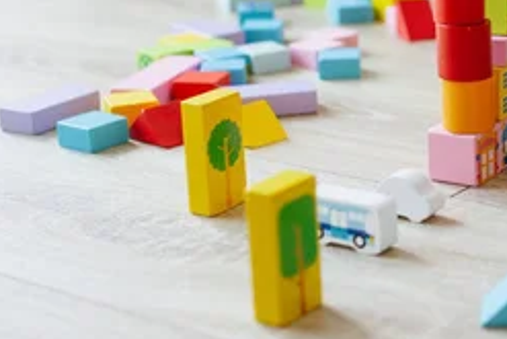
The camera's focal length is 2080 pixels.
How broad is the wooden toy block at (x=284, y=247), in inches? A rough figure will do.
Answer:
1 inch
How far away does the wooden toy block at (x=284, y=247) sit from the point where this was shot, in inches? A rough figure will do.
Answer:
33 inches
